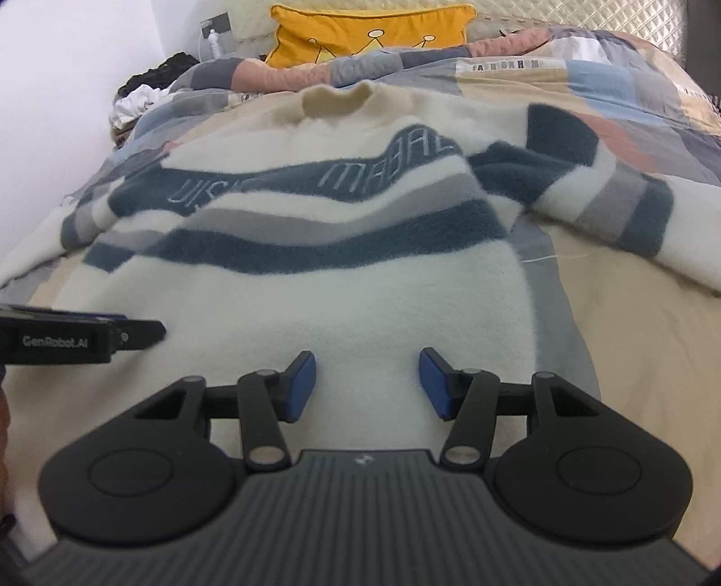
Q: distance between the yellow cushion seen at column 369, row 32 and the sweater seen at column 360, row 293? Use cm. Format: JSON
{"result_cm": 95.4}

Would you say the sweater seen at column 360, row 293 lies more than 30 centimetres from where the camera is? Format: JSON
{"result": false}

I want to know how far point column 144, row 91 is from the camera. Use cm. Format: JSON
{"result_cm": 89.0}

